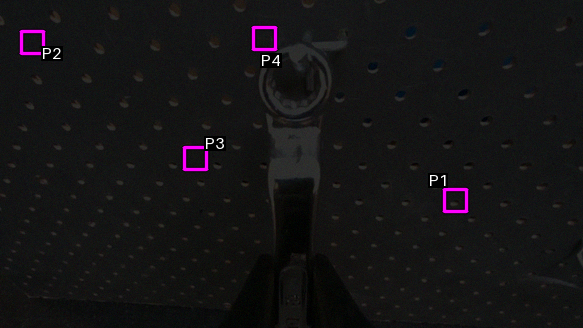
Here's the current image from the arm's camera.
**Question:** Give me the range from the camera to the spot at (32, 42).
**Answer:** Roughly 12.8 centimeters.

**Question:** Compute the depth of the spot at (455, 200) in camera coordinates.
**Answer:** It's 16.2 centimeters away.

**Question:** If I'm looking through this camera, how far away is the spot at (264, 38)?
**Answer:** The spot at (264, 38) sits about 11.8 centimeters away.

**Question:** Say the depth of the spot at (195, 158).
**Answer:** It's 16.0 centimeters away.

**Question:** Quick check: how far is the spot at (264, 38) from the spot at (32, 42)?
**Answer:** It's about 10.3 centimeters.

